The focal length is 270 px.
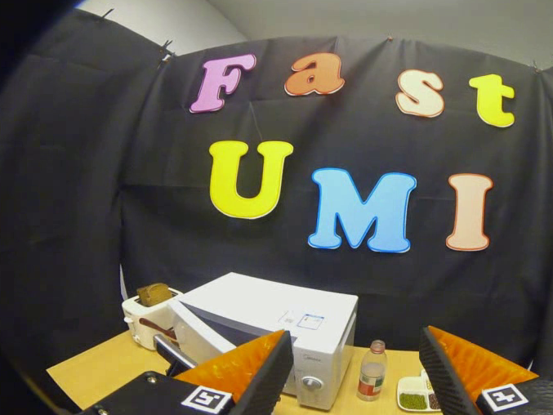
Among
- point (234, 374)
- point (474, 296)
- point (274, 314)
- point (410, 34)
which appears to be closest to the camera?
point (234, 374)

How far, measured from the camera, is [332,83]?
0.917 meters

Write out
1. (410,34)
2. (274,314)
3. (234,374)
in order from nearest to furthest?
(234,374) < (274,314) < (410,34)

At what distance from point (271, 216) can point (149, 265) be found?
62.9cm

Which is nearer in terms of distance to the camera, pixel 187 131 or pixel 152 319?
pixel 152 319

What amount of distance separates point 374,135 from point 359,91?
0.212 meters

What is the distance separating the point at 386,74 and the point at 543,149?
712 mm

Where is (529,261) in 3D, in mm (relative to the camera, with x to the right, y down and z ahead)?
(884, 212, 595)

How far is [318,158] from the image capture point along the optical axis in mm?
929

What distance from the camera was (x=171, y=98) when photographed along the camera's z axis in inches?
44.40

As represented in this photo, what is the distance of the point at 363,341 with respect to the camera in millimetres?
843

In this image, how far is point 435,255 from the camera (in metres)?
0.766

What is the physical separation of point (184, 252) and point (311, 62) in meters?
1.025

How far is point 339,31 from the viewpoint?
106.6cm

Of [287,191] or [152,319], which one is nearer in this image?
[152,319]

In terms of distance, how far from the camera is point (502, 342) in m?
0.601

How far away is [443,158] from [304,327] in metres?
0.769

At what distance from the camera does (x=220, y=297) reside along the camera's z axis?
2.092 ft

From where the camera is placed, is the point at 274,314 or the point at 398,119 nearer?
the point at 274,314

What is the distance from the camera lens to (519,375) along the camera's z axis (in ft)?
0.166

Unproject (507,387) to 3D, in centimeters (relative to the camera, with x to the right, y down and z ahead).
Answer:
(7.3, 7.3, 4.2)

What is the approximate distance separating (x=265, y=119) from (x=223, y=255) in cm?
62.4

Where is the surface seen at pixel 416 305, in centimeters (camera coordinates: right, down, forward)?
(47.9, 40.3, 77.8)
